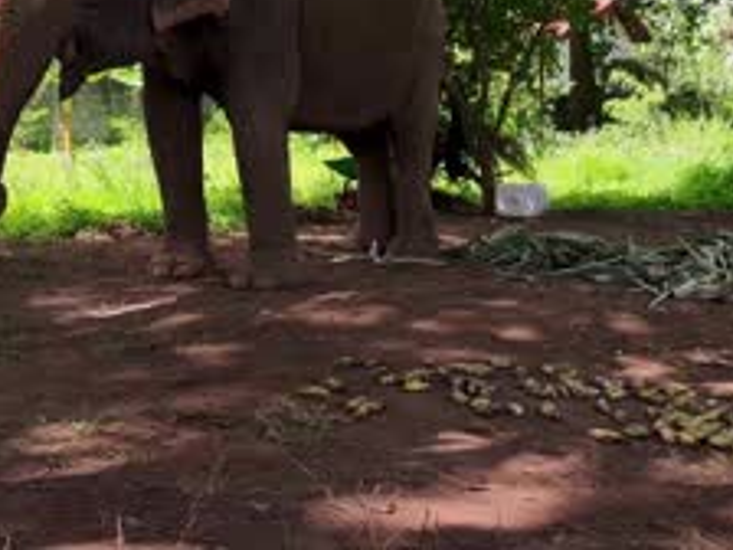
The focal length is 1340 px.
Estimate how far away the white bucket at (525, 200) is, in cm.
1021.9
